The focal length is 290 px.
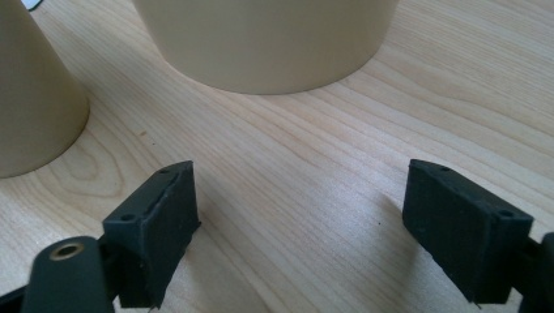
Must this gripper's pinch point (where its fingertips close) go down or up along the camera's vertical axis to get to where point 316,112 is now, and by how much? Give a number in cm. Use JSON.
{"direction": "up", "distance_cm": 2.6}

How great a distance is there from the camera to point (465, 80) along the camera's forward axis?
13.7 centimetres

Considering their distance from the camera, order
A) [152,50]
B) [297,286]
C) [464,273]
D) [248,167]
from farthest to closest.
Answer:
1. [152,50]
2. [248,167]
3. [297,286]
4. [464,273]

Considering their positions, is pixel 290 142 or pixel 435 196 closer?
pixel 435 196

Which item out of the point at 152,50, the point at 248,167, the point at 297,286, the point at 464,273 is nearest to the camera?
the point at 464,273

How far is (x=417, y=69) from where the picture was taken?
5.51 inches

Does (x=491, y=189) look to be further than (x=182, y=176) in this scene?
Yes

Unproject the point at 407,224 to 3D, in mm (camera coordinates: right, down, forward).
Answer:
(46, 24, 99)

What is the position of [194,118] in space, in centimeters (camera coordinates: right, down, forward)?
(-3.6, -1.7, 12.5)

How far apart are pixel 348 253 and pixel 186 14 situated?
104mm

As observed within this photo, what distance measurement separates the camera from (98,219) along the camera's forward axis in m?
0.102

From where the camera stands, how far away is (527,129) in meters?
0.122

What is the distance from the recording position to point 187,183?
8.3cm

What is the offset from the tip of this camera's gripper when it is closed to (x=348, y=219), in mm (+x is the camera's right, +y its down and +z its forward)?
(17, 16, -10)

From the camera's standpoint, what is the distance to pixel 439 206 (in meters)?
0.073

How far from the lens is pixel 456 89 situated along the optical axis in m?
0.133

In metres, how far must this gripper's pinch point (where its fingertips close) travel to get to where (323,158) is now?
0.012

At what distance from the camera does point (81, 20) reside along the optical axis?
15.9 cm

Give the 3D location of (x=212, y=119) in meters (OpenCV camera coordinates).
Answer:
(-0.028, -0.016, 0.125)

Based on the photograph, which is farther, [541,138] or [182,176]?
[541,138]

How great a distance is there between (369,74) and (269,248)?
0.095 m

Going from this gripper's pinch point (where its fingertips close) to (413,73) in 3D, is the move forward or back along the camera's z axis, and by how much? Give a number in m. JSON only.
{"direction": "forward", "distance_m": 0.026}

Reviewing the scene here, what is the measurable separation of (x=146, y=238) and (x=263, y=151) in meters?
0.064

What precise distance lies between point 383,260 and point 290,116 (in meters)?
0.067

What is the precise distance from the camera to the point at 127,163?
0.372 ft

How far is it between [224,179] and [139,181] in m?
0.033

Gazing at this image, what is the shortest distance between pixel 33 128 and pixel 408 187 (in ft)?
0.427
